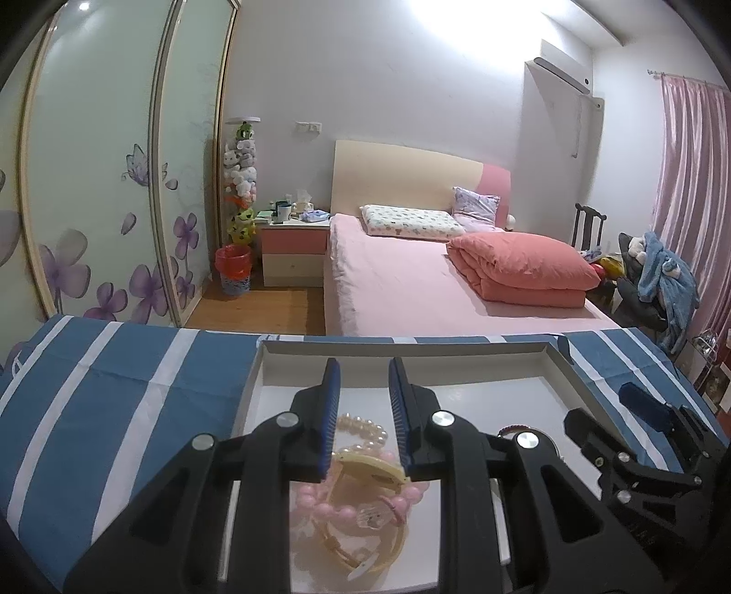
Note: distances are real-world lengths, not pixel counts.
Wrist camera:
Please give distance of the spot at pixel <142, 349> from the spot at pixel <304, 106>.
~200 cm
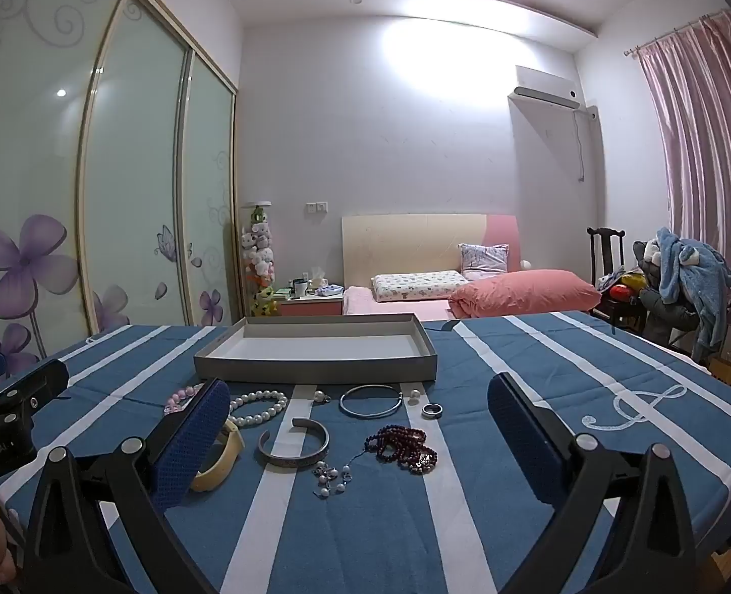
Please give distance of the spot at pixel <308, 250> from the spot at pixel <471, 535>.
~241 cm
